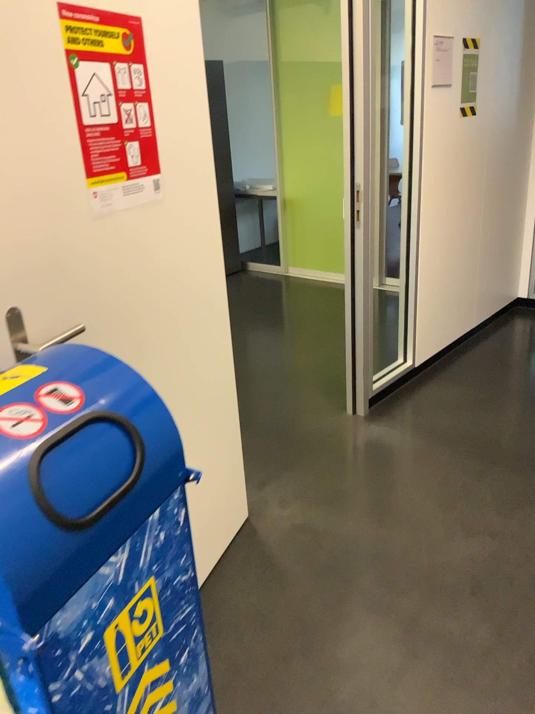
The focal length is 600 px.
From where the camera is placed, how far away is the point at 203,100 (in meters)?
1.65

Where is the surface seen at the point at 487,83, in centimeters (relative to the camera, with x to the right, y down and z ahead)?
(125, -150, 337)

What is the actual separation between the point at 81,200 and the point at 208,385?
2.61 ft

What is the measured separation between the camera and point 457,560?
199 centimetres

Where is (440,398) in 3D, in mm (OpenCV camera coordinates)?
(901, 257, 3086)

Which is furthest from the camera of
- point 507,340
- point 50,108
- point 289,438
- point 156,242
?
point 507,340

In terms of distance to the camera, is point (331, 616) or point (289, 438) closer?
point (331, 616)

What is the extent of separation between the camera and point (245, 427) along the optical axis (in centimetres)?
294

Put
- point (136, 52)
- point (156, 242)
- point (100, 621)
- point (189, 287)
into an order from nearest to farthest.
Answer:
point (100, 621), point (136, 52), point (156, 242), point (189, 287)

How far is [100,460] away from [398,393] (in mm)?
2506

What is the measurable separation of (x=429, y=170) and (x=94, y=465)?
2635mm

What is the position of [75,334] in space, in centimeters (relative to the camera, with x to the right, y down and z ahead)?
(-41, -3, 129)

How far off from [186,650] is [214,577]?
2.87ft

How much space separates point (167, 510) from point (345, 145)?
1.94m

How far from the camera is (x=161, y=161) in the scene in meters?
1.55

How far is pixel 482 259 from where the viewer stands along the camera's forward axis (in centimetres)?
371

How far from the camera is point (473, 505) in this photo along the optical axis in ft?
7.43

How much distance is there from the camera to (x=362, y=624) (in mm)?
1767

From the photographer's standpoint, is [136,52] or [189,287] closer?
[136,52]

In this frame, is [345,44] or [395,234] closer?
[345,44]

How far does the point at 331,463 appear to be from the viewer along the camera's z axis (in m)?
2.60

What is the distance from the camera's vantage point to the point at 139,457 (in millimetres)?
924

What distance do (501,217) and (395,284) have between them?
44.8 inches
